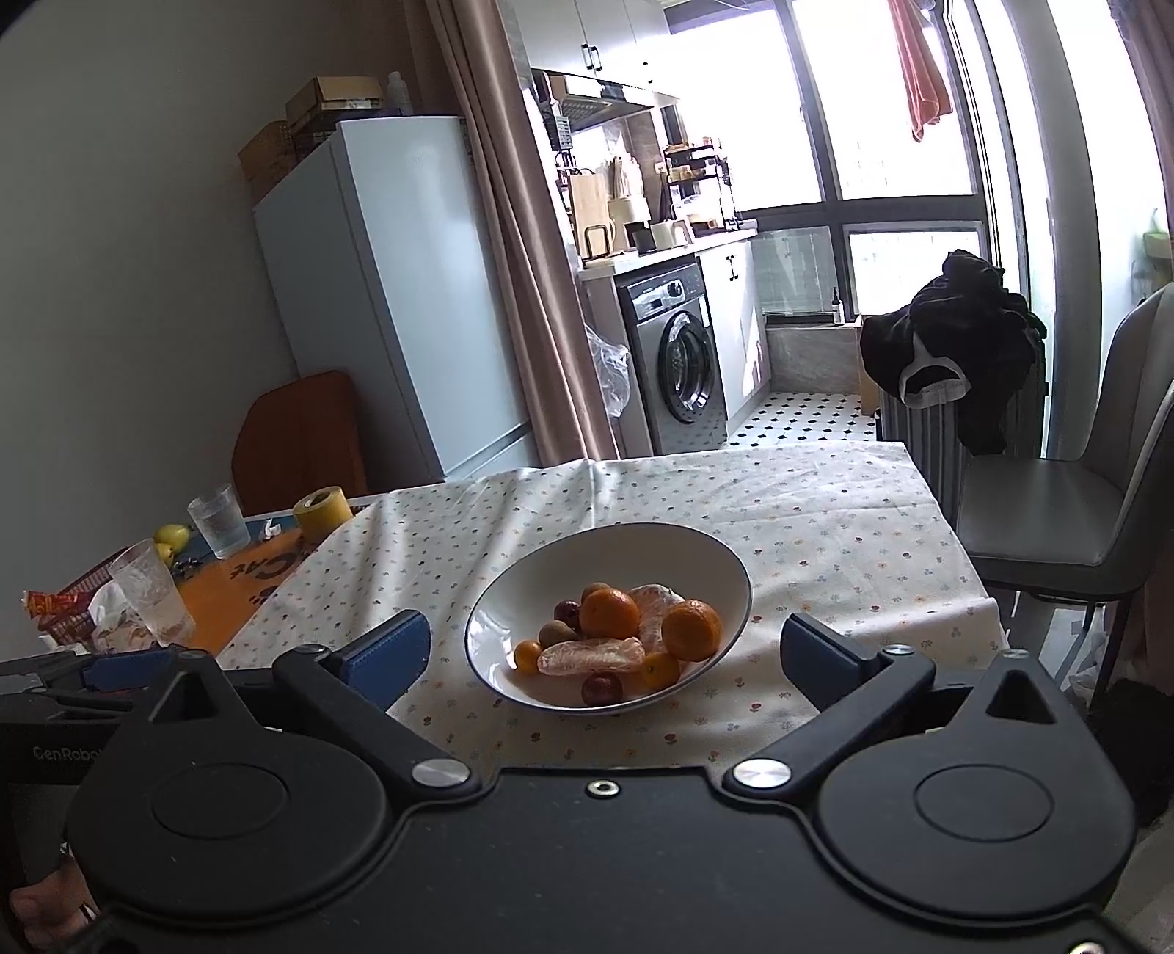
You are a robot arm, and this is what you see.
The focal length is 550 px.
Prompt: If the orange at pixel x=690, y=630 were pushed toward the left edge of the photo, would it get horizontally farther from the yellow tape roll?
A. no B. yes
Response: A

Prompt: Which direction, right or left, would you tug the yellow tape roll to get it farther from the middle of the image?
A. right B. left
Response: B

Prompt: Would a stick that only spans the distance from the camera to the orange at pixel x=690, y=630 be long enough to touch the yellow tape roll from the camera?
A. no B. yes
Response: A

